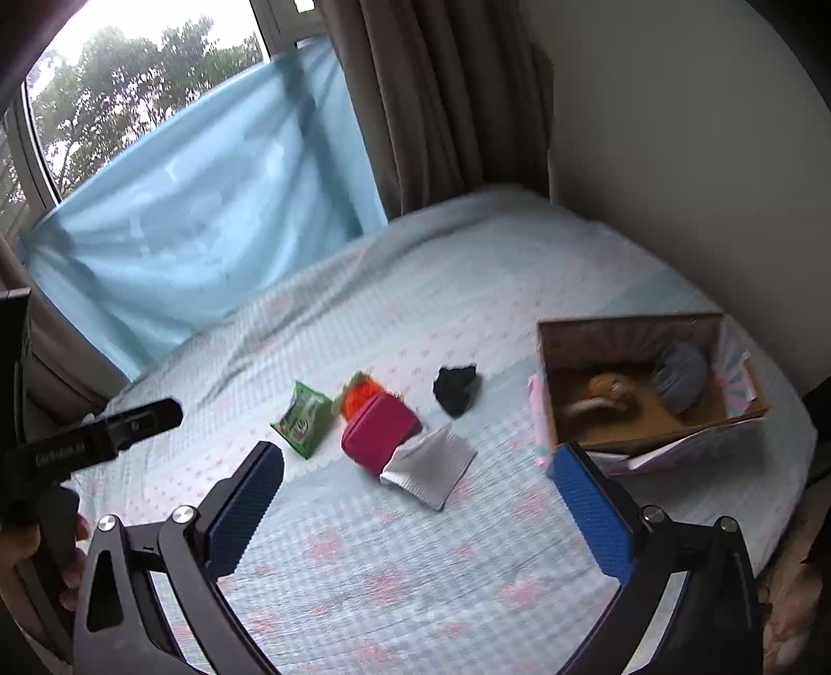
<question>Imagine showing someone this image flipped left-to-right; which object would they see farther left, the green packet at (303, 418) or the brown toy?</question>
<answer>the brown toy</answer>
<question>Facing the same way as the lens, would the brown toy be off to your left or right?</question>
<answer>right</answer>
